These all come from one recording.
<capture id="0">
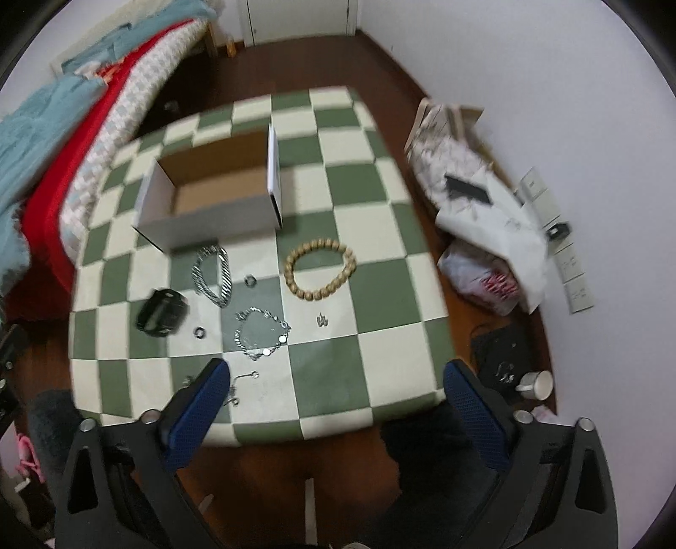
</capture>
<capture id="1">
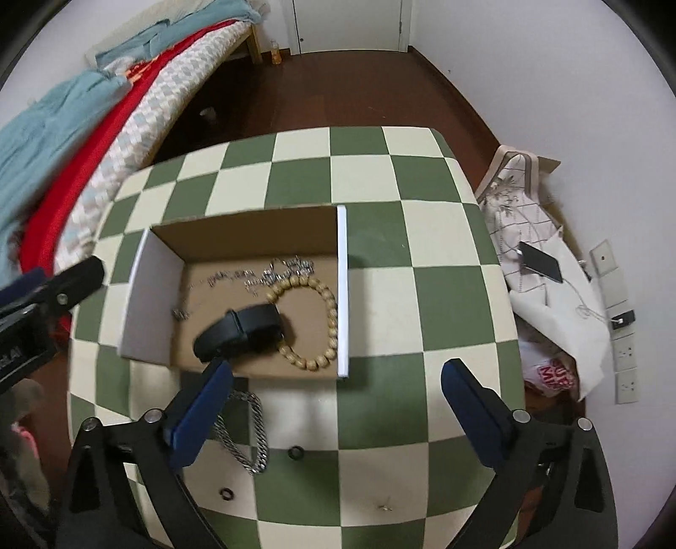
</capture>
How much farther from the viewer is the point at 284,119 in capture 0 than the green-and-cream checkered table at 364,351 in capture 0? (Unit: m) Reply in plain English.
The point at 284,119 in capture 0 sits deeper in the scene than the green-and-cream checkered table at 364,351 in capture 0, by 0.113 m.

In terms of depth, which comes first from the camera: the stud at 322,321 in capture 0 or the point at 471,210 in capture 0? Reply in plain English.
Weighing the stud at 322,321 in capture 0 against the point at 471,210 in capture 0 for camera distance, the nearer is the stud at 322,321 in capture 0.

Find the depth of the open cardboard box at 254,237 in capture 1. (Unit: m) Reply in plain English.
Seen from the camera, the open cardboard box at 254,237 in capture 1 lies at a depth of 0.217 m.

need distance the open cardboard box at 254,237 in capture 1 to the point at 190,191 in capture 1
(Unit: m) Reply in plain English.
The straight-line distance between the open cardboard box at 254,237 in capture 1 and the point at 190,191 in capture 1 is 0.171 m.

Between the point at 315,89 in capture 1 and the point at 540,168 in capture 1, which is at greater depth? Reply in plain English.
Seen from the camera, of the point at 315,89 in capture 1 and the point at 540,168 in capture 1 the further one is the point at 315,89 in capture 1.

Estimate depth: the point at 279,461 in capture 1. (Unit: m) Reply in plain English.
The camera depth at the point at 279,461 in capture 1 is 0.182 m.

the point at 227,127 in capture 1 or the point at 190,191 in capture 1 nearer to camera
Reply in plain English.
For the point at 227,127 in capture 1 versus the point at 190,191 in capture 1, closer to the camera is the point at 190,191 in capture 1.

